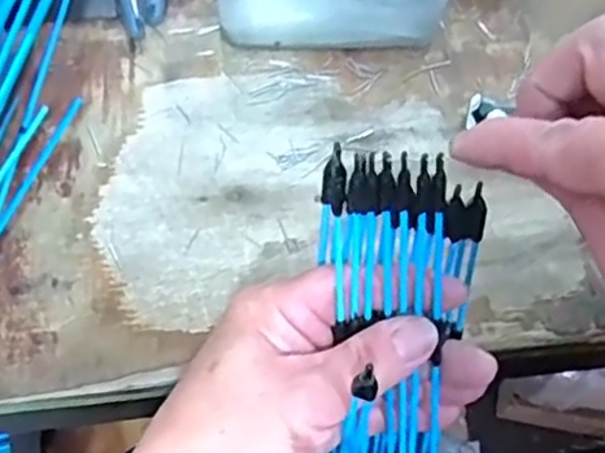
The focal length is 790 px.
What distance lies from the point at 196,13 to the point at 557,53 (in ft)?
0.810

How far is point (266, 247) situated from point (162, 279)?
0.050 meters

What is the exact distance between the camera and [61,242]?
1.179 ft

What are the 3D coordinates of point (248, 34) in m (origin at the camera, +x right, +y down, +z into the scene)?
(-0.028, -0.099, 0.415)

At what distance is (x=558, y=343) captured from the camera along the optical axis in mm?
349

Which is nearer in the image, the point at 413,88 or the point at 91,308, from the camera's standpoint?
the point at 91,308

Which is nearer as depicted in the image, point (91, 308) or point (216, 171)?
point (91, 308)

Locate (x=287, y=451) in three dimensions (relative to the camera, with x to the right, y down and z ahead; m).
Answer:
(-0.005, 0.072, 0.248)

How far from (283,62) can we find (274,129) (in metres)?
0.041

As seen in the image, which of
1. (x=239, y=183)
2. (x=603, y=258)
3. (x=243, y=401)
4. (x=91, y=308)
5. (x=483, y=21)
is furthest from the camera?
(x=483, y=21)

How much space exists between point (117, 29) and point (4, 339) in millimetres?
175

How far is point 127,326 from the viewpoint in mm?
342

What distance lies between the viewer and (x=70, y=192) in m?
0.372

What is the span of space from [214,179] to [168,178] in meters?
0.022

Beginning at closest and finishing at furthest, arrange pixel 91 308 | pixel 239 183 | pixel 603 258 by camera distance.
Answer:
pixel 603 258 < pixel 91 308 < pixel 239 183

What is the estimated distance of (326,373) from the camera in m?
0.258

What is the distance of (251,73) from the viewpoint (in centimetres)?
41.3

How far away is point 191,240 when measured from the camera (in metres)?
0.365

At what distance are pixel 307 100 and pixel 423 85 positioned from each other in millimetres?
62

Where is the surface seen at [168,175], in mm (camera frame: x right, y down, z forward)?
(-65, -24, 381)

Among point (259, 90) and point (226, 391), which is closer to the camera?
point (226, 391)

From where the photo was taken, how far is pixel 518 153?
22.4cm

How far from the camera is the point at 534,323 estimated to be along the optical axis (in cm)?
35.2
